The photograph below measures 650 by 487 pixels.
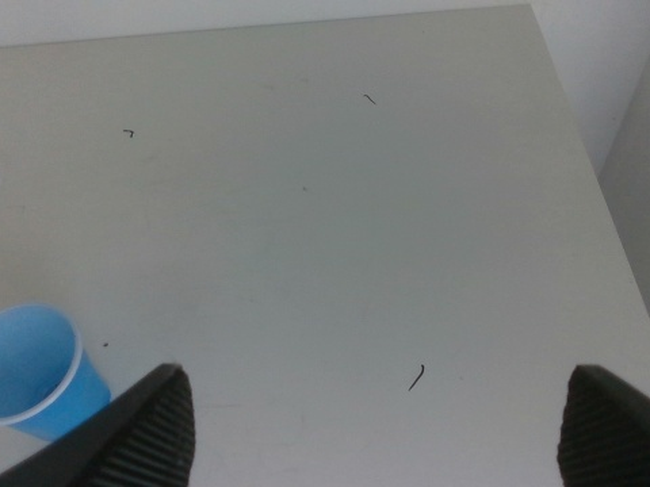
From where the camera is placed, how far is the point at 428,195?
0.487 meters

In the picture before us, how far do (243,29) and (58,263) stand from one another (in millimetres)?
299

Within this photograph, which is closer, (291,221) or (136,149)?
(291,221)

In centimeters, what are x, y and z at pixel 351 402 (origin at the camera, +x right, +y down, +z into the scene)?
(1.7, 10.3, 39.5)

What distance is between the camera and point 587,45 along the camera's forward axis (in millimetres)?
675

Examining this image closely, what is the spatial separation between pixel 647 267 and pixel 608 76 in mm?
241

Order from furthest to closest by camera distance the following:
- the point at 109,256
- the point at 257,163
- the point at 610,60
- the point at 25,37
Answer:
the point at 610,60, the point at 25,37, the point at 257,163, the point at 109,256

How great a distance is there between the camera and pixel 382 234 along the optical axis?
1.537 feet

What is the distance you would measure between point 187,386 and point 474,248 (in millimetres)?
368

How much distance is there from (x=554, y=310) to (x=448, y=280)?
75 mm

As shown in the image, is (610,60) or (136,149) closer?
(136,149)

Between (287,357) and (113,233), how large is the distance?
17.9 cm

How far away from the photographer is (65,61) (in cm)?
60.6

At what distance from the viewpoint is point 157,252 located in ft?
1.556

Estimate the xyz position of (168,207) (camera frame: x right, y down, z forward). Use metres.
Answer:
(-0.126, -0.029, 0.499)

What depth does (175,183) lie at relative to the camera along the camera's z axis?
0.513 metres

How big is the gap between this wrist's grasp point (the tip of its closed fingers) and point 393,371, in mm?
294

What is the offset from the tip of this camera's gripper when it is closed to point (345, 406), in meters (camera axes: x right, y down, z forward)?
(0.003, 0.073, 0.276)

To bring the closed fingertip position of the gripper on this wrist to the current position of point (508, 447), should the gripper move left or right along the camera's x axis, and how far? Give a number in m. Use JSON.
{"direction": "right", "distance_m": 0.101}

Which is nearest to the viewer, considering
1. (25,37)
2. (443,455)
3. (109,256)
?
(443,455)

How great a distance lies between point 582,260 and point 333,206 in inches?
7.54

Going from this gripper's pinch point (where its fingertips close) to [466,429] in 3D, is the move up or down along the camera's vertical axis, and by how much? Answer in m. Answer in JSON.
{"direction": "down", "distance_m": 0.085}

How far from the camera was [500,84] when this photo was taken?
55.2 centimetres

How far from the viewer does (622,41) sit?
67.5 cm

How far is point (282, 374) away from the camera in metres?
0.410

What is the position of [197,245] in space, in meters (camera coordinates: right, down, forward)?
(-0.098, 0.002, 0.475)

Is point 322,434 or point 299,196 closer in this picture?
point 322,434
